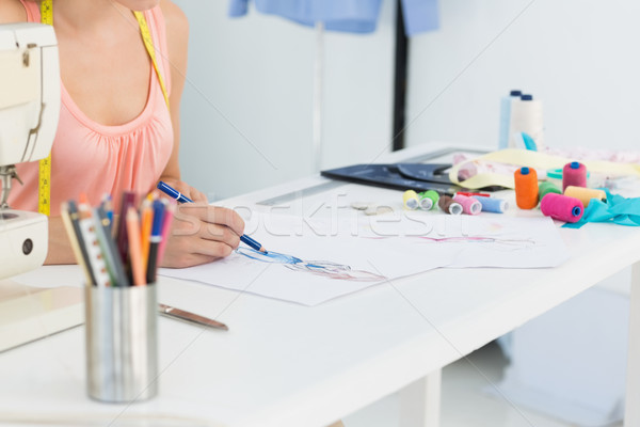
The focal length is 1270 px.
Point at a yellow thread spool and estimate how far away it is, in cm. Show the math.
Position in the image: (585, 194)
Edges: (564, 190), (606, 198)
Size in the image = sqrt((606 - 564)^2 + (198 - 190)^2) = 43 px
True size: about 6.6 cm
Depth = focal length * true size / size in the image = 1270 * 6.6 / 43 = 194.9 cm
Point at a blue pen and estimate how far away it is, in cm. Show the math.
Position in the image: (187, 200)
Edges: (158, 183), (266, 252)
Size in the image = sqrt((266 - 158)^2 + (252 - 183)^2) = 128 px
True size: about 18.6 cm
Depth = focal length * true size / size in the image = 1270 * 18.6 / 128 = 184.5 cm
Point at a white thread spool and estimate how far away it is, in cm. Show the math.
Position in the image: (506, 117)
Edges: (500, 148), (511, 91)
Size in the image = sqrt((511 - 500)^2 + (148 - 91)^2) = 58 px
True size: about 11.0 cm
Depth = focal length * true size / size in the image = 1270 * 11.0 / 58 = 240.9 cm
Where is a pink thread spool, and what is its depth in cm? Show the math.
Position in the image: (562, 207)
Edges: (540, 202), (584, 211)
Size in the image = sqrt((584 - 540)^2 + (211 - 202)^2) = 45 px
True size: about 6.9 cm
Depth = focal length * true size / size in the image = 1270 * 6.9 / 45 = 194.7 cm
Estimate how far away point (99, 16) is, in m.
2.107
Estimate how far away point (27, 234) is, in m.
1.537
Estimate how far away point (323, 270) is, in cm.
169.6
